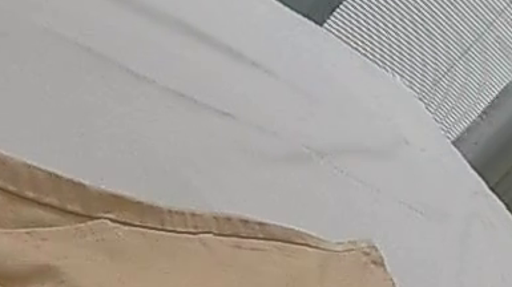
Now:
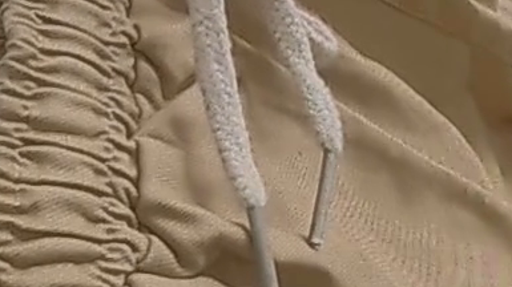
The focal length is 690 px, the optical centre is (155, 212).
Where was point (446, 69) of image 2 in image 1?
out of view
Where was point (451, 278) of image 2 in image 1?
out of view
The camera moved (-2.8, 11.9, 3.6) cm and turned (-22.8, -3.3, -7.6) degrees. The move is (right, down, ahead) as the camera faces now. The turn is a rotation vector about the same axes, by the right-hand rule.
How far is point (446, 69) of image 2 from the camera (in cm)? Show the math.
Match in image 1: out of view, so can't triangulate
Depth ~ 26.1 cm
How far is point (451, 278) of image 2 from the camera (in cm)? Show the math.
Match in image 1: out of view, so can't triangulate
Depth ~ 23.1 cm
